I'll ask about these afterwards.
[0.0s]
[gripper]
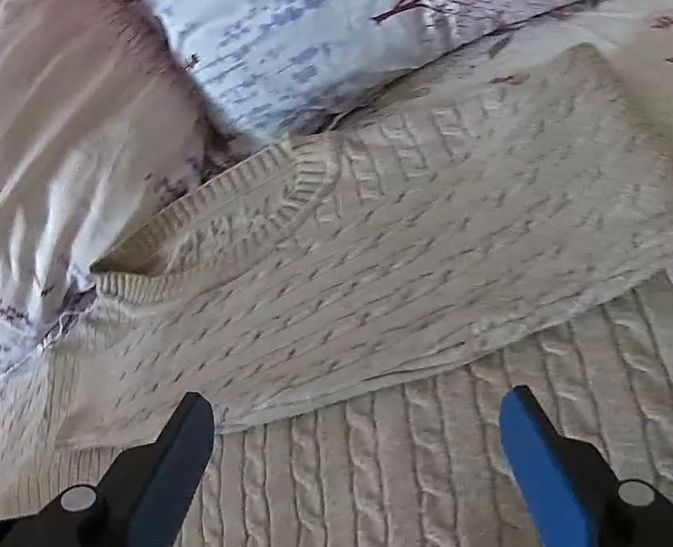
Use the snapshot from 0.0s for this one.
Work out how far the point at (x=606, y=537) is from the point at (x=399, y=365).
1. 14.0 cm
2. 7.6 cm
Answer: 1.
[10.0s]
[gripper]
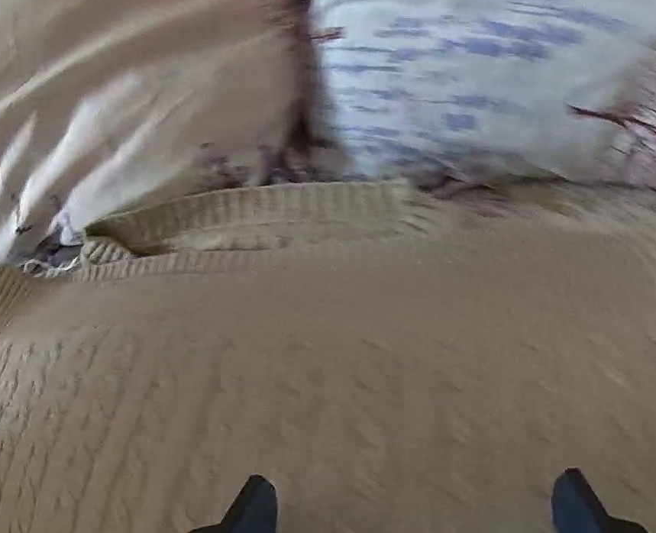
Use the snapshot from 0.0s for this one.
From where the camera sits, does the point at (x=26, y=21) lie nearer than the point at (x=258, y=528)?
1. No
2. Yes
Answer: 1.
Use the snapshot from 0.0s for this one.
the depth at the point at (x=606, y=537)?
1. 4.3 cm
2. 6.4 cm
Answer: 2.
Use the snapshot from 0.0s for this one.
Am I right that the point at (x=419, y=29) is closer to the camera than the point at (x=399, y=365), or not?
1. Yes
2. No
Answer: 2.
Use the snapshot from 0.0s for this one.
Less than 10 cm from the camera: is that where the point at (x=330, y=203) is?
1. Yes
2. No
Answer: 2.
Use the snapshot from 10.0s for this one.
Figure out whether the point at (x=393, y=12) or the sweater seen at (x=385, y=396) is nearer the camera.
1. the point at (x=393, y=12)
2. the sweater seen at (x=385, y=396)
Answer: 2.
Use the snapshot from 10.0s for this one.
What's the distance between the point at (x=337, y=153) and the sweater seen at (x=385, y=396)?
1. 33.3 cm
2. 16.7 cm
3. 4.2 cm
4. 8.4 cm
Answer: 2.
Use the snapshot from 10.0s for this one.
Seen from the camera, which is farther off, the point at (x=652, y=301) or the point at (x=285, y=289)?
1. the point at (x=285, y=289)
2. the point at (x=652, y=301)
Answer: 1.
